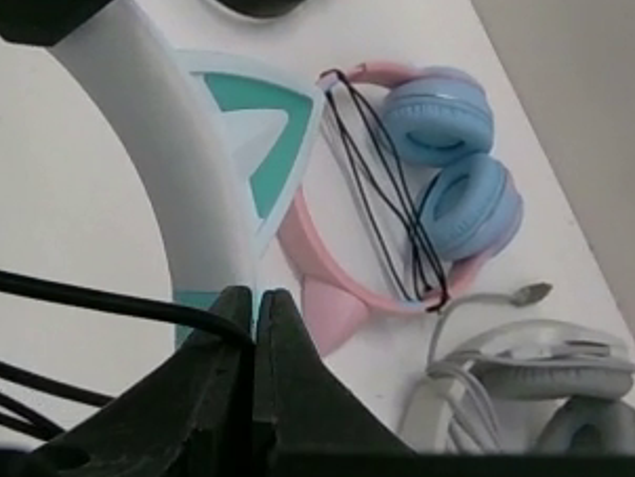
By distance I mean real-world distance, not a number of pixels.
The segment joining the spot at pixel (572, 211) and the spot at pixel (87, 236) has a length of 0.53 m.
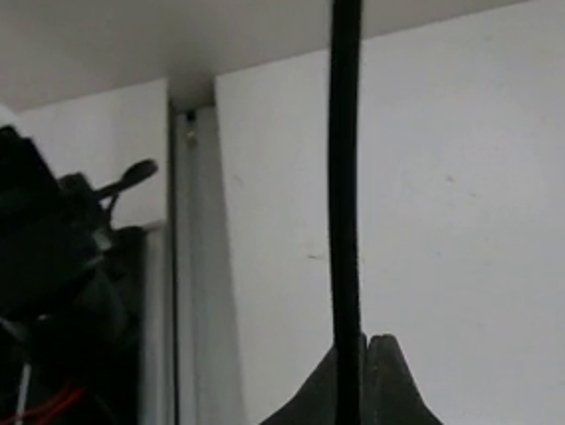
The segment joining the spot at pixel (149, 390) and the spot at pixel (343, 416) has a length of 0.38 m.
